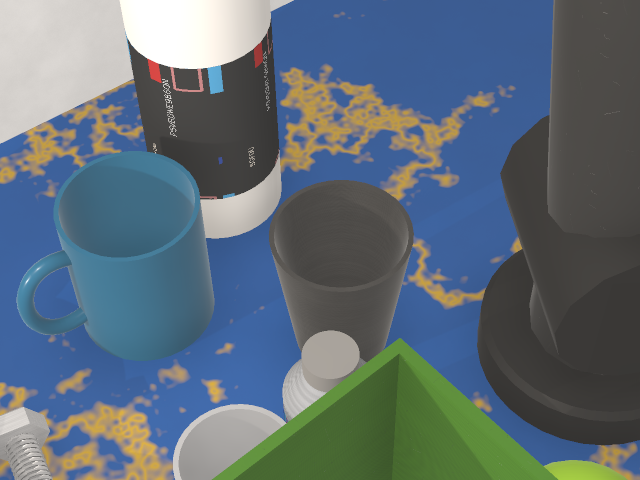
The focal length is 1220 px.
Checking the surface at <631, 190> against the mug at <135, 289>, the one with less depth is the surface at <631, 190>.
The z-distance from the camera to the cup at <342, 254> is 75.9cm.
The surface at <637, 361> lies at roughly 66.8cm from the camera.
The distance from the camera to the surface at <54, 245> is 82.2cm.
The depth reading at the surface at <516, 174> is 68.2cm.
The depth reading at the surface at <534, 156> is 67.0cm.
